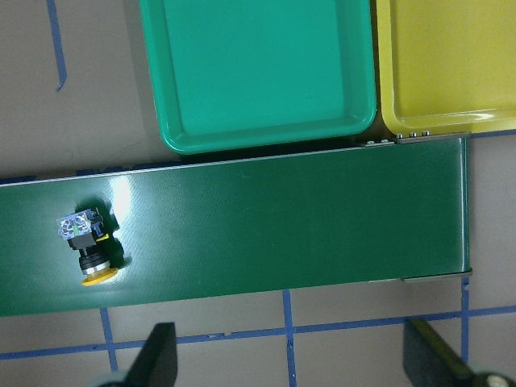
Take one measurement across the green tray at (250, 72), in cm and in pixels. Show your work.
Actual size ≈ 25.1 cm
Edge pixels: (151, 78), (372, 62)
Apparent size = √((372 − 151)² + (78 − 62)²) = 222 px
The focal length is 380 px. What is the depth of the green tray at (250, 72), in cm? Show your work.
Depth = focal length × actual size / apparent size = 380 × 25.1 / 222 = 43.0 cm
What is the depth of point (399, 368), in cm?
51.9
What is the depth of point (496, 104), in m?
0.45
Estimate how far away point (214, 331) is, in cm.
50.9
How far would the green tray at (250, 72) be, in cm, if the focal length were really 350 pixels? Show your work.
Depth = focal length × actual size / apparent size = 350 × 25.1 / 222 = 39.6 cm
